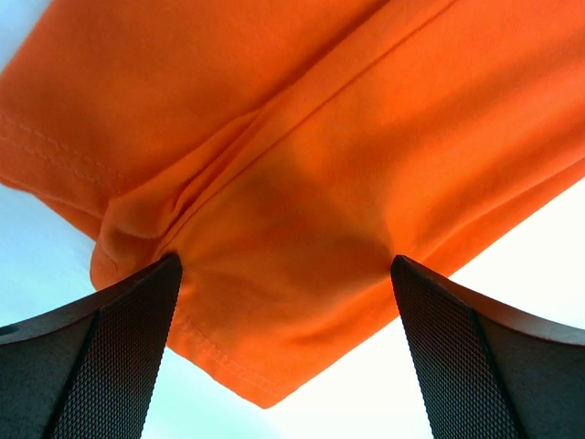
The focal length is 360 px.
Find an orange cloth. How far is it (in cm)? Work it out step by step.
Location: (302, 183)
Opposite edges: (45, 203), (546, 203)
Apparent size = 546 − 45 = 501 px
Real size ≈ 20.5 cm
Depth = focal length × real size / apparent size = 360 × 20.5 / 501 = 14.7 cm
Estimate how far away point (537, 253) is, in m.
0.176
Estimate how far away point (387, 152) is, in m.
0.132
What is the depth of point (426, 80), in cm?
12.5
